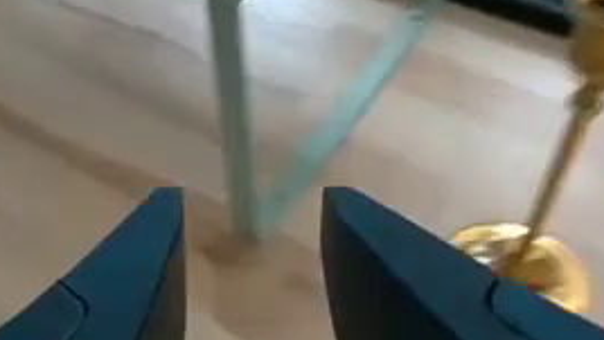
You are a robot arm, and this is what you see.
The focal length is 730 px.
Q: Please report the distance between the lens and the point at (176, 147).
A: around 395 mm
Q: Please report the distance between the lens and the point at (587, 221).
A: around 374 mm
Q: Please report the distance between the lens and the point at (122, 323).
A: around 65 mm
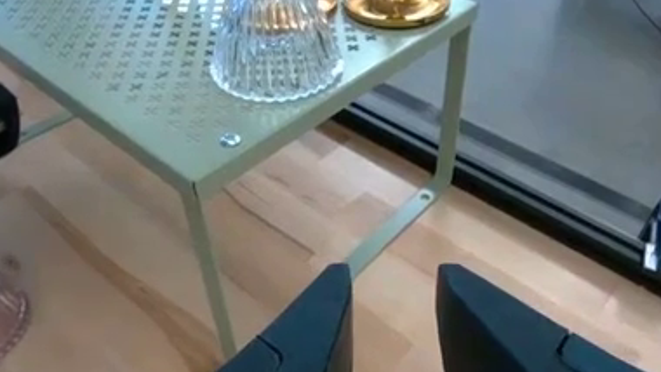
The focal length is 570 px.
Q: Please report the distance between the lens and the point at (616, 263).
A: around 388 mm
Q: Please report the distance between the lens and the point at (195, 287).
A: around 383 mm
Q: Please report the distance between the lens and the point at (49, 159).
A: around 483 mm
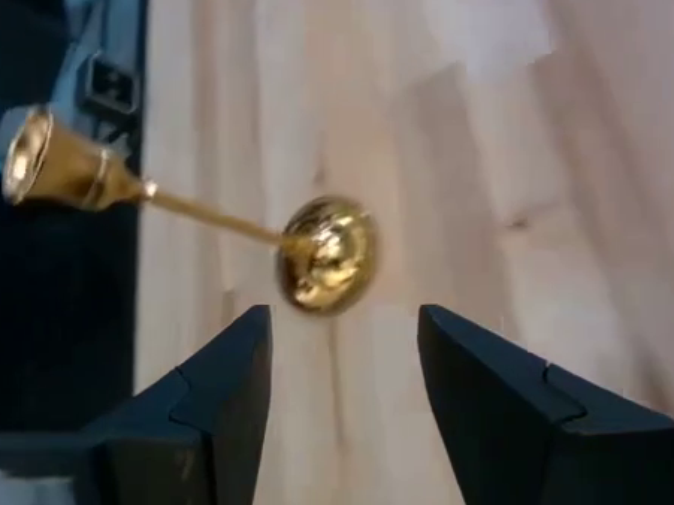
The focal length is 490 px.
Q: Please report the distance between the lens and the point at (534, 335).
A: around 196 mm
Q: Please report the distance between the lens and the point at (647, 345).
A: around 174 mm
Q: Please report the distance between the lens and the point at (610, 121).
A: around 196 mm
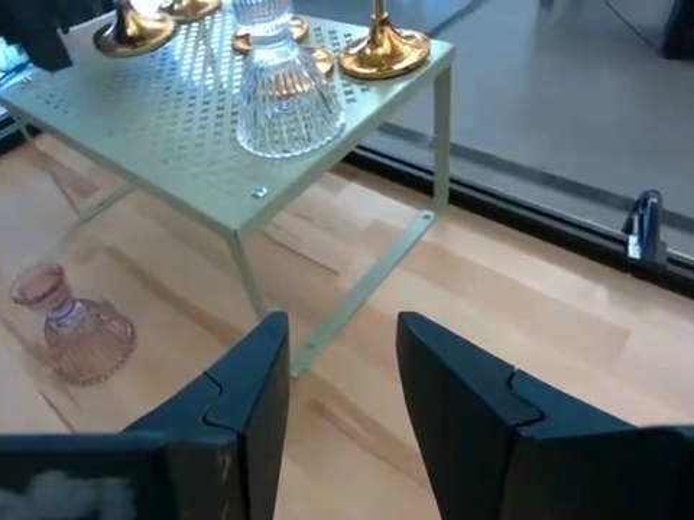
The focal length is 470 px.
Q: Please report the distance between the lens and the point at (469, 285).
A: around 392 mm
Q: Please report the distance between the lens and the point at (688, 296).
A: around 366 mm
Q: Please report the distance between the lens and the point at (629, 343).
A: around 347 mm
